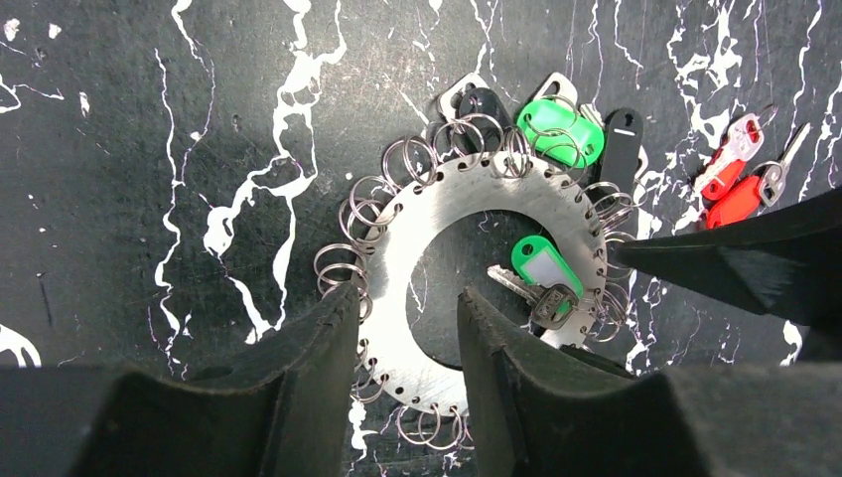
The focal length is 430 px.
Q1. Which way does the red key at (738, 206) slide in the picture if it's pulled away from the glossy green key at (545, 114), left or right?
A1. right

Q2. Moving a pointer leftward across the image, is the glossy green key at (545, 114) reached after the red key at (738, 206)?
A2. yes

Q3. Going from the top of the image toward the bottom, which do you get to later: the glossy green key at (545, 114) or the red key at (738, 206)?
A3. the red key

